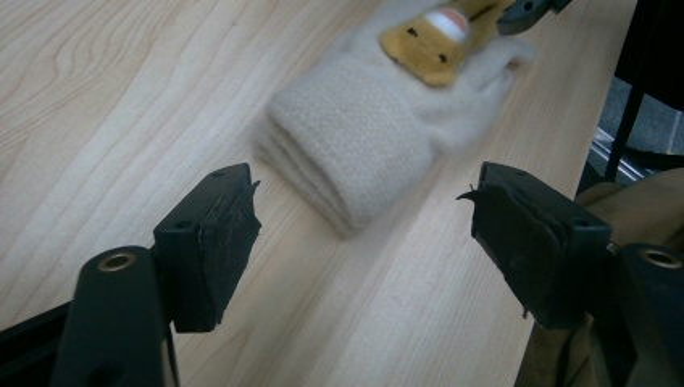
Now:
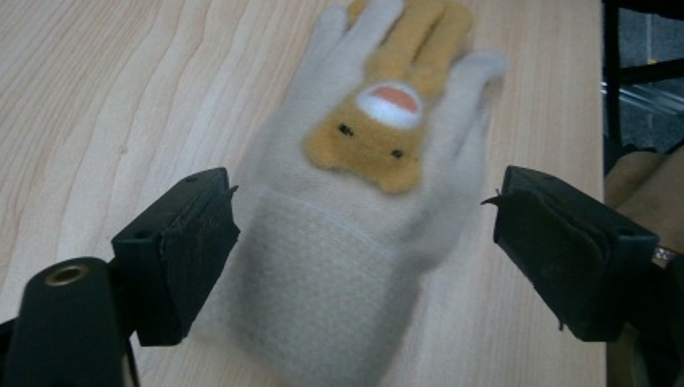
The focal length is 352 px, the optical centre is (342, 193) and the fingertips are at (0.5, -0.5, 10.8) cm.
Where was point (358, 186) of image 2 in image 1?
[409, 74]
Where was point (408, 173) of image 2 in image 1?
[446, 76]
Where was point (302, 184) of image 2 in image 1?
[373, 59]
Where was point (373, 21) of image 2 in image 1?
out of view
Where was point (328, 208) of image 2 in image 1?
[386, 79]
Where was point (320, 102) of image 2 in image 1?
[398, 14]
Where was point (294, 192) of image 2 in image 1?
[366, 62]
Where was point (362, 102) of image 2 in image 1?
[429, 15]
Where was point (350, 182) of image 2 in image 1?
[404, 69]
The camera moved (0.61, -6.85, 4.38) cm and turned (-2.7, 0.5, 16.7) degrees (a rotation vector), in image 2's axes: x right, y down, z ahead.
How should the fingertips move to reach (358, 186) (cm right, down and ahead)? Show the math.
Same point in image 1: (409, 74)
Lens distortion: small
With the camera's turn undone = (409, 74) rotated by (2.7, -0.5, -16.7) degrees = (367, 41)
Shift in y = 41 - 186 = -145 px
Pixels from centre = 41 - 193 = -152 px
Depth = (focal length * move down - pixels from centre * move ahead) / shift = (352 * (-6.85) - (-152) * 4.38) / (-145) = (-2411.2 - (-665.76)) / (-145) = -1745.44 / (-145) = 12.0 cm
Right of the camera = (x - centre x) * depth / focal length = (358 - 342) * 12.0 / 352 = 0.5 cm
Down from the camera = (y - centre y) * depth / focal length = (186 - 193) * 12.0 / 352 = -0.2 cm
From the fingertips = (right, down, depth) - fingertips = (0.5, -0.2, 12.0) - (0.5, -0.5, 10.8) = (0.0, 0.3, 1.2) cm
If I closed now, would that point be between the fingertips? maybe
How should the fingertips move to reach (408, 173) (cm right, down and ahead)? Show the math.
Same point in image 1: (446, 76)
Lens distortion: small
With the camera's turn undone = (446, 76) rotated by (2.7, -0.5, -16.7) degrees = (404, 33)
Shift in y = 33 - 173 = -140 px
Pixels from centre = 33 - 193 = -160 px
Depth = (focal length * move down - pixels from centre * move ahead) / shift = (352 * (-6.85) - (-160) * 4.38) / (-140) = (-2411.2 - (-700.8)) / (-140) = -1710.4 / (-140) = 12.2 cm
Right of the camera = (x - centre x) * depth / focal length = (408 - 342) * 12.2 / 352 = 2.3 cm
Down from the camera = (y - centre y) * depth / focal length = (173 - 193) * 12.2 / 352 = -0.7 cm
From the fingertips = (right, down, depth) - fingertips = (2.3, -0.7, 12.2) - (0.5, -0.5, 10.8) = (1.8, -0.2, 1.4) cm
If I closed now, would that point be between the fingertips? maybe
